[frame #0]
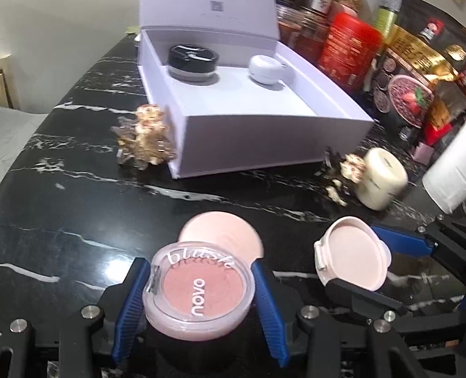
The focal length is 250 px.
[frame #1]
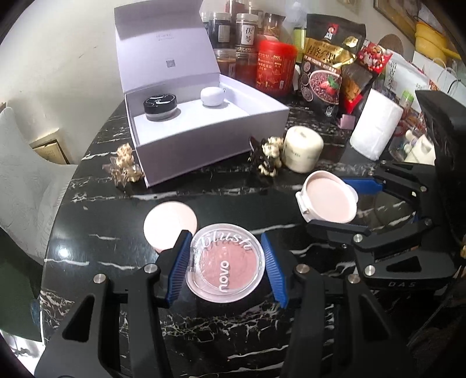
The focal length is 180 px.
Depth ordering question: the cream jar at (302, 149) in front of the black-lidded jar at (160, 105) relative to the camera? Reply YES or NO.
YES
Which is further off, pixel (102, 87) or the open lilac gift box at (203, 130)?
pixel (102, 87)
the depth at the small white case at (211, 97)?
approximately 12.7in
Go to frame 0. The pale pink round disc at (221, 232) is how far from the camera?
approximately 6.0in
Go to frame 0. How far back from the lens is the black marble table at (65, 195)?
approximately 6.3in
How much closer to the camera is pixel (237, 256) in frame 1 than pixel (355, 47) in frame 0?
9.9in
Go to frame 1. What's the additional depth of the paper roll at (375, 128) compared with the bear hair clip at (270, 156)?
approximately 1.4in
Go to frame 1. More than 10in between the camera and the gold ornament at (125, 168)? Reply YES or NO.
NO
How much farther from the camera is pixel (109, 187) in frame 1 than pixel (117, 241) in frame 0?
1.9in
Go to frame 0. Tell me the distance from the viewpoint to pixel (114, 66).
approximately 11.8in
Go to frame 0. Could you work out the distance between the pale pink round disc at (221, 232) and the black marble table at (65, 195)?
approximately 4.7in
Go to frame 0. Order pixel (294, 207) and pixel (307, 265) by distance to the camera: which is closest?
pixel (307, 265)
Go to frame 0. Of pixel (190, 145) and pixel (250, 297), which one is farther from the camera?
pixel (190, 145)
